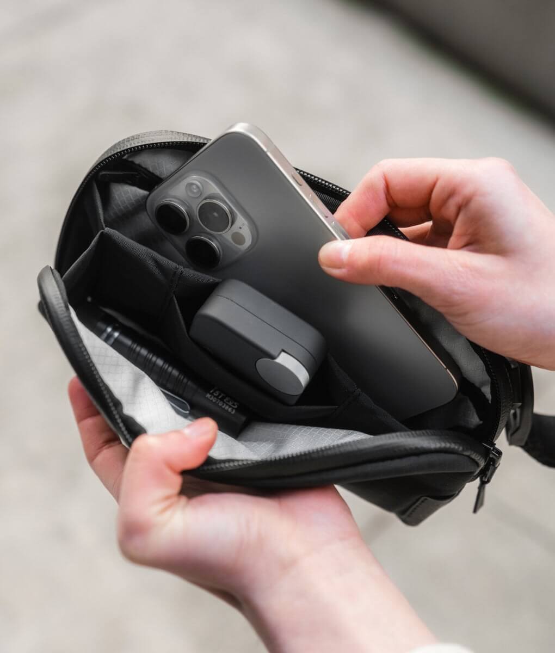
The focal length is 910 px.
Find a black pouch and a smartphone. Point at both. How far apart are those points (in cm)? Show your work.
Black pouch: at (273, 429), depth ~ 40.9 cm
Smartphone: at (282, 264), depth ~ 39.3 cm
Offset across the image ~ 7.3 cm
Depth offset = 40.9 - 39.3 = 1.6 cm
Total distance = sqrt(offset across the image**2 + depth offset**2) = sqrt(7.3**2 + 1.6**2) = 7.5 cm
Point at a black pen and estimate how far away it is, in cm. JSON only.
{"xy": [164, 372], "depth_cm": 41.9}
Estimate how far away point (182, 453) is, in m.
0.349
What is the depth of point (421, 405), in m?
0.409
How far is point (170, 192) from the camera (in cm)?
39.4
